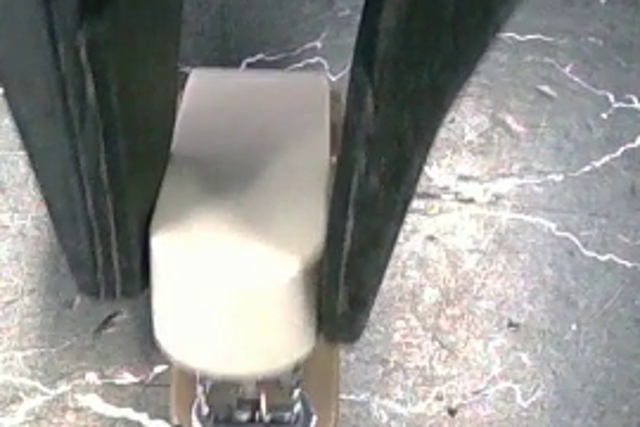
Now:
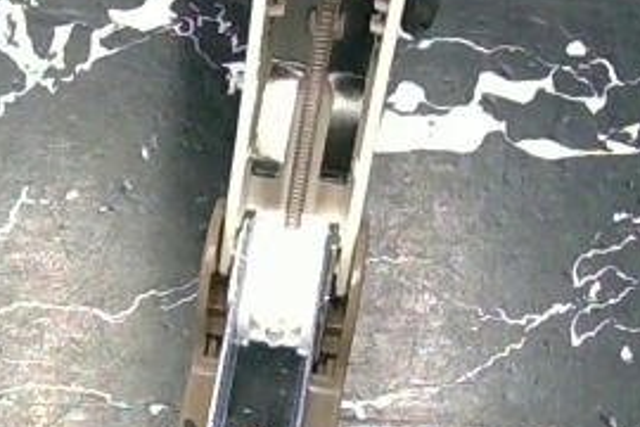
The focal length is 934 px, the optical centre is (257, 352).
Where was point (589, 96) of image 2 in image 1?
out of view
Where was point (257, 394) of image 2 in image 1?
moved
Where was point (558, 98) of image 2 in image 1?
out of view
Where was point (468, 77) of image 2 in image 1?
out of view
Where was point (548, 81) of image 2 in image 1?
out of view
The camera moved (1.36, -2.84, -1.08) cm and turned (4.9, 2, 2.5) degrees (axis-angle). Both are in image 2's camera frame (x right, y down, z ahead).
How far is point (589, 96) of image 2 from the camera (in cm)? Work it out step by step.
Same point in image 1: out of view, so can't triangulate
Depth ~ 21.2 cm
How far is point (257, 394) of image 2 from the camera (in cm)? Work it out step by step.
Same point in image 1: it moved, so can't triangulate
Depth ~ 14.8 cm
